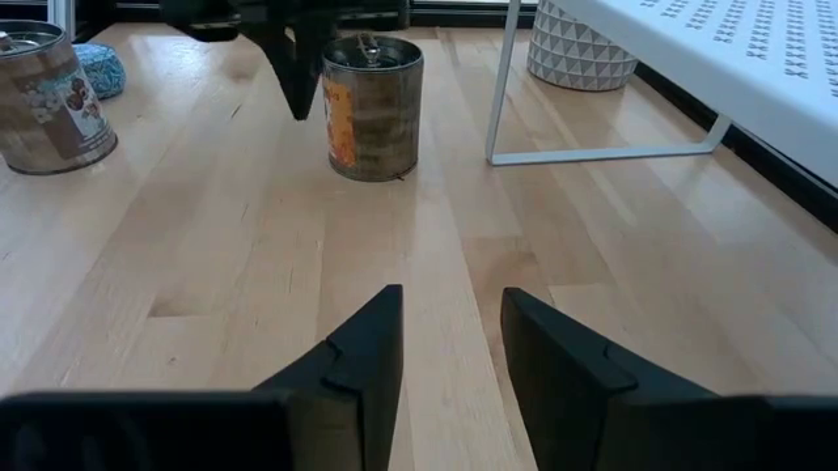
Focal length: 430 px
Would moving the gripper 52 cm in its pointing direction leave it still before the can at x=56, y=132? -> No.
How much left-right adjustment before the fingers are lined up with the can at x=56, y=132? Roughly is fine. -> Measured sideways from the fingers, the position of the can at x=56, y=132 is 28 cm left.
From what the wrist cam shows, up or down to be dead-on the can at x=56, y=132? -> In the wrist camera frame, the gripper points at the can at x=56, y=132 by going up.
